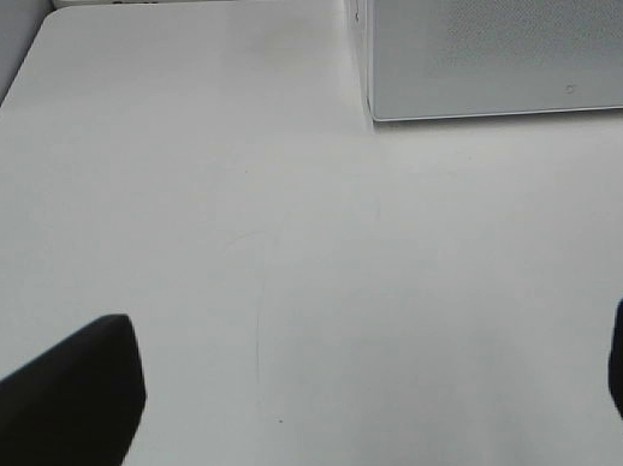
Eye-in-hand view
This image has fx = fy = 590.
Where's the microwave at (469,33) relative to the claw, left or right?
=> right
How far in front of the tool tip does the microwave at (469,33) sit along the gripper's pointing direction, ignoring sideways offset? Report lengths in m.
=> 0.388
